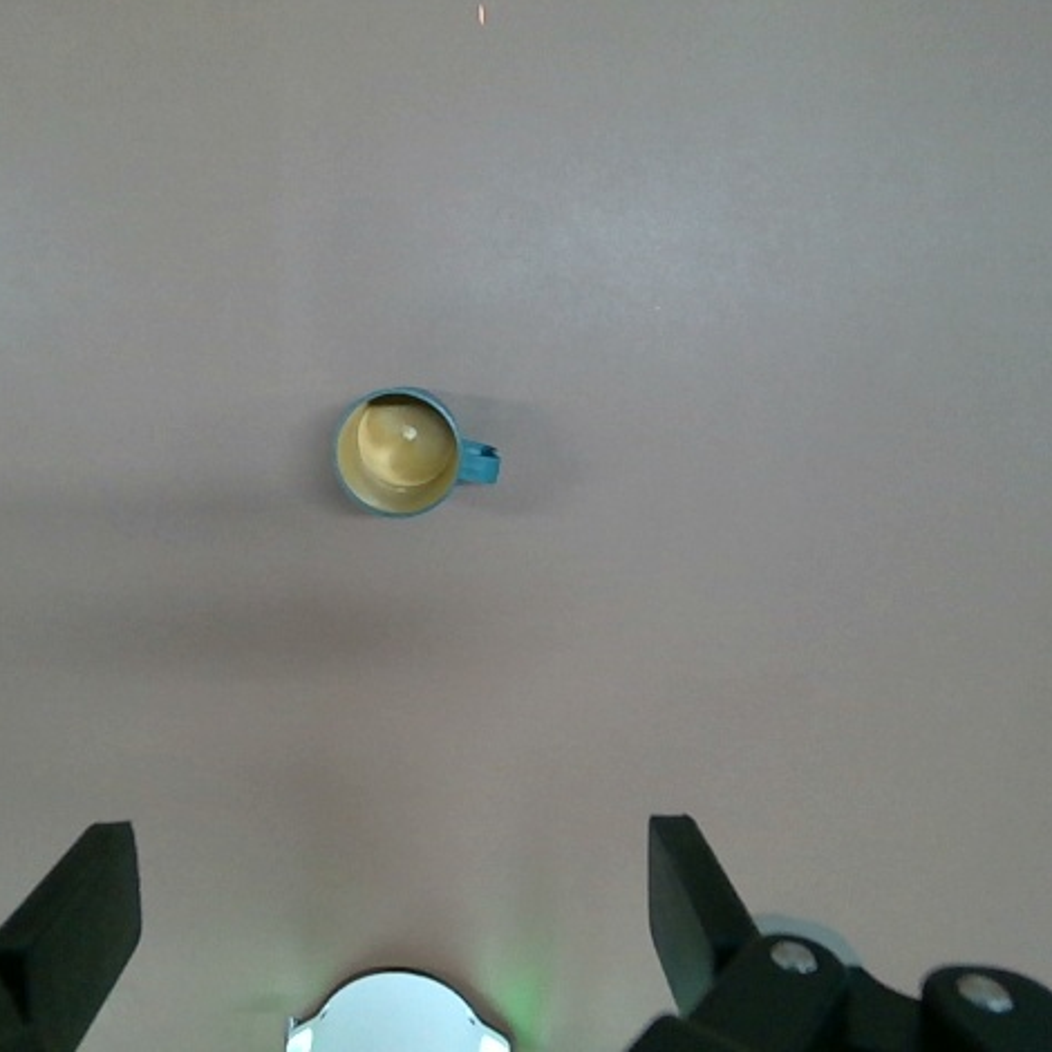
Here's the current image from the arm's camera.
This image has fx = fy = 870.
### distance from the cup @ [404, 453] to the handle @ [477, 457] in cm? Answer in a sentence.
From the cup @ [404, 453] to the handle @ [477, 457] it is 7.2 cm.

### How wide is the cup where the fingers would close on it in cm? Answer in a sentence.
A grasp on the cup requires a jaw opening of about 9.0 cm.

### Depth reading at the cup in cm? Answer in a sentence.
From the lens, the cup is about 62.1 cm away.

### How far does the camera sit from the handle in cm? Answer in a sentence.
The distance between the lens and the handle is 57.1 cm.

